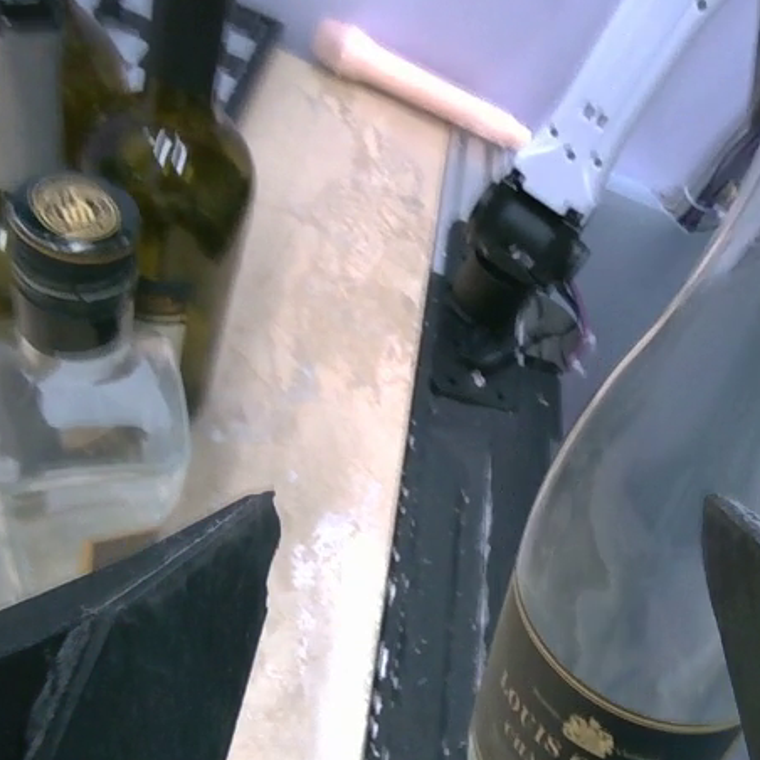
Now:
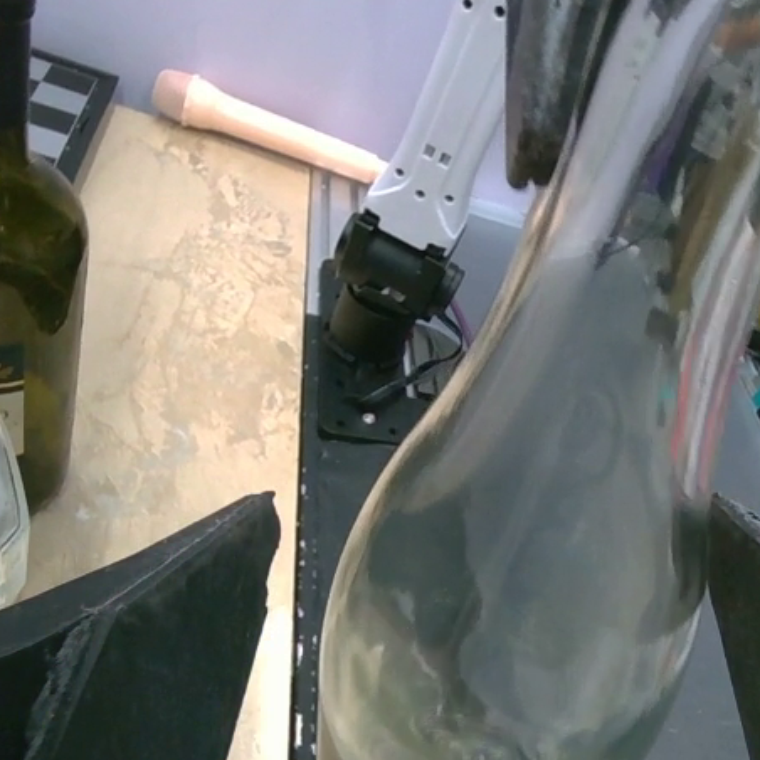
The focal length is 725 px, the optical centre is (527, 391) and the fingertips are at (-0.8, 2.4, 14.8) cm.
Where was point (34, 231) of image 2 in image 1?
[212, 183]
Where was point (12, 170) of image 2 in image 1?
[202, 128]
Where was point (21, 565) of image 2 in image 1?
[177, 484]
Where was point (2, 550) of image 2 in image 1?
[161, 472]
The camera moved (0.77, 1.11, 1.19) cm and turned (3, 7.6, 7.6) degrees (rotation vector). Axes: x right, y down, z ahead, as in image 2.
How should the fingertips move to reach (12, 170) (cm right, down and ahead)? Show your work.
Same point in image 1: (202, 128)
Lens distortion: small
Corrected for the turn = (202, 128) rotated by (-3, -7.6, -7.6) degrees = (53, 206)
Parallax in x = 53 − 12 = 41 px
Pixels from centre = 53 − 527 = -474 px
Depth = (focal length × move right − pixels from centre × move ahead) / parallax = (725 × 0.77 − (-474) × 1.19) / 41 = (558.25 − (-564.06)) / 41 = 1122.31 / 41 = 27.4 cm
Right of the camera ≈ -19.8 cm
Down from the camera ≈ -8.4 cm
Offset = (right, down, depth) − fingertips = (-19.8, -8.4, 27.4) − (-0.8, 2.4, 14.8) = (-19.0, -10.8, 12.6) cm
Between the fingers? no
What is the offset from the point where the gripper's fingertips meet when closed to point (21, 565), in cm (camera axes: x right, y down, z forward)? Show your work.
Same point in image 1: (177, 484)
Lens distortion: too large to triangulate
Depth ≈ 23.3 cm
Right of the camera ≈ -16.5 cm
Down from the camera ≈ 5.7 cm
Offset = (right, down, depth) − fingertips = (-16.5, 5.7, 23.3) − (-0.8, 2.4, 14.8) = (-15.7, 3.3, 8.5) cm
Between the fingers? no
